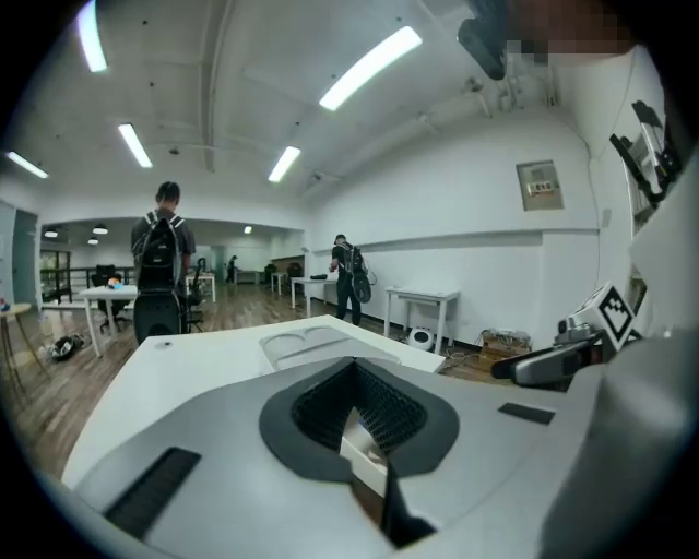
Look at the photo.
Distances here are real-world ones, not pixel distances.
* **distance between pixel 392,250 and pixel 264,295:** 4.18 m
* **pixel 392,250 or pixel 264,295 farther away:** Pixel 264,295
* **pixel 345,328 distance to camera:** 0.68 m
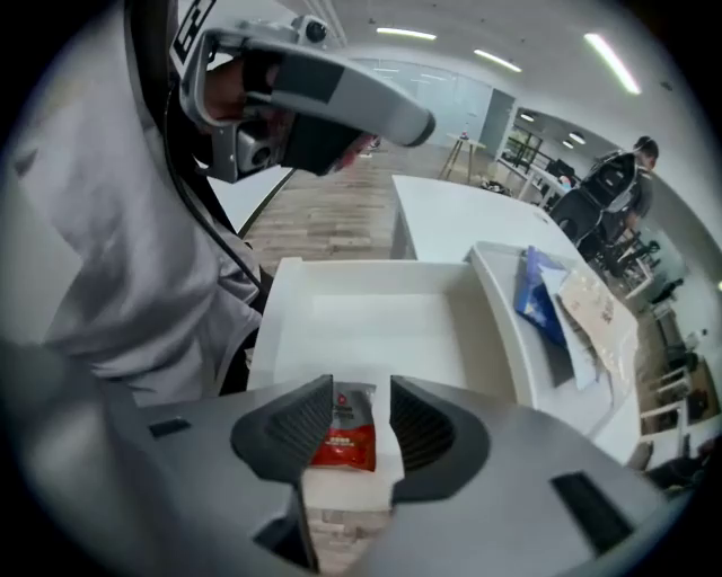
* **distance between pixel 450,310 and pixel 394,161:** 3.40 m
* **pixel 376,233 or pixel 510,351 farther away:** Pixel 376,233
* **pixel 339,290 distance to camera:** 0.17 m
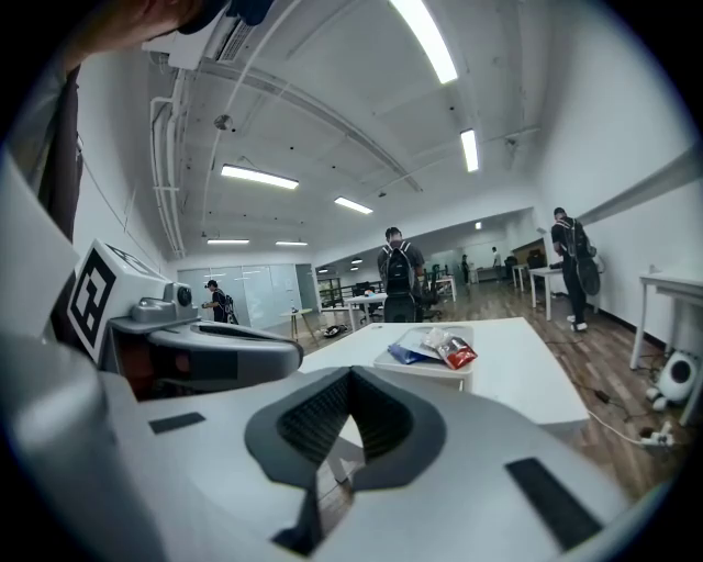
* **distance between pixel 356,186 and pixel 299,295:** 4.33 m
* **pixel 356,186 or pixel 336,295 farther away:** Pixel 336,295
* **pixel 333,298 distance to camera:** 5.92 m
